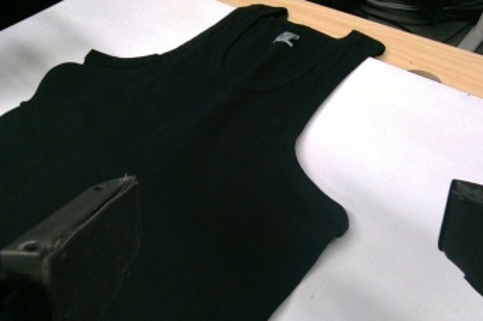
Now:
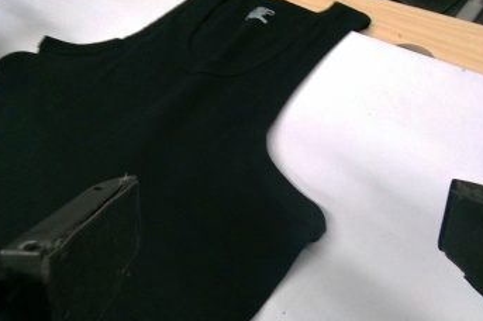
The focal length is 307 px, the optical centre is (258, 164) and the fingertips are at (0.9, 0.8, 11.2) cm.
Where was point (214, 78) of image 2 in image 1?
[246, 93]
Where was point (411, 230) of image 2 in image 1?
[423, 230]
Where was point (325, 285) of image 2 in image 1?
[348, 274]
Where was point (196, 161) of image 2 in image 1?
[232, 165]
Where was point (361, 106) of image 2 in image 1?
[378, 122]
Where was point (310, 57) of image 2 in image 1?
[332, 78]
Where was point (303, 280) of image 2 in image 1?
[329, 270]
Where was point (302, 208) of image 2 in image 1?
[327, 208]
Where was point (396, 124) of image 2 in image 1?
[409, 140]
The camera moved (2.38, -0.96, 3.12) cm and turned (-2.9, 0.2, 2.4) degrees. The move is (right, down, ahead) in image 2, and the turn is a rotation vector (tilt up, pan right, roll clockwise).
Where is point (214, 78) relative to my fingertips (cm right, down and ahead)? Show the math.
In image 1: (246, 93)
Lens distortion: small
Without the rotation = (246, 93) rotated by (2.9, -0.2, -2.4) degrees = (241, 77)
Shift in x = 241 - 214 = 27 px
Pixels from centre = 241 - 258 = -17 px
Depth = (focal length · move right - pixels from centre · move ahead) / shift = (307 · 2.38 - (-17) · 3.12) / 27 = (730.66 - (-53.04)) / 27 = 783.7 / 27 = 29.0 cm
Right of the camera = (x - centre x) · depth / focal length = (214 - 258) · 29.0 / 307 = -4.2 cm
Down from the camera = (y - centre y) · depth / focal length = (78 - 164) · 29.0 / 307 = -8.1 cm
Offset = (right, down, depth) - fingertips = (-4.2, -8.1, 29.0) - (0.9, 0.8, 11.2) = (-5.1, -8.9, 17.8) cm
Between the fingers? no
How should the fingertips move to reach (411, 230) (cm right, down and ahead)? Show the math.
In image 1: (423, 230)
Lens distortion: small
Without the rotation = (423, 230) rotated by (2.9, -0.2, -2.4) degrees = (422, 207)
Shift in y = 207 - 230 = -23 px
Pixels from centre = 207 - 164 = 43 px
Depth = (focal length · move down - pixels from centre · move ahead) / shift = (307 · (-0.96) - 43 · 3.12) / (-23) = (-294.72 - 134.16) / (-23) = -428.88 / (-23) = 18.6 cm
Right of the camera ≈ 9.4 cm
Down from the camera ≈ 4.0 cm
Offset = (right, down, depth) - fingertips = (9.4, 4.0, 18.6) - (0.9, 0.8, 11.2) = (8.5, 3.2, 7.4) cm
Between the fingers? no
